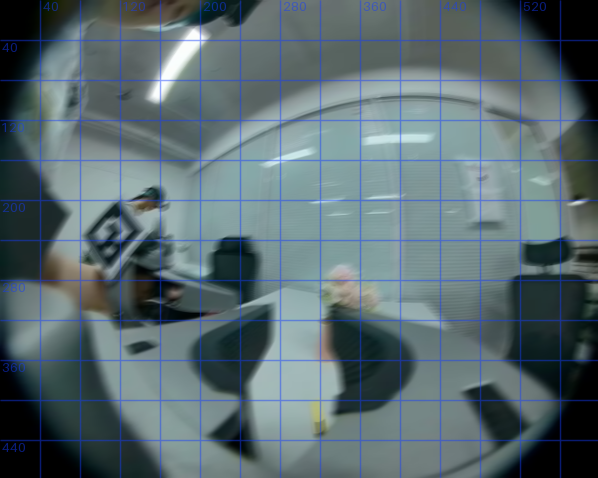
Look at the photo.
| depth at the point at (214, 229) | 1788 mm |
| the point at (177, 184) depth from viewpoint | 2472 mm |
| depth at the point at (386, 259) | 809 mm |
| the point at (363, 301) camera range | 285 mm |
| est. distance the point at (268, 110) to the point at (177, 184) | 2537 mm |
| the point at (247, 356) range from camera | 72 mm |
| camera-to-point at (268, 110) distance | 1522 mm |
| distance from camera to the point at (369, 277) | 850 mm |
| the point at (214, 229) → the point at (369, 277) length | 1923 mm |
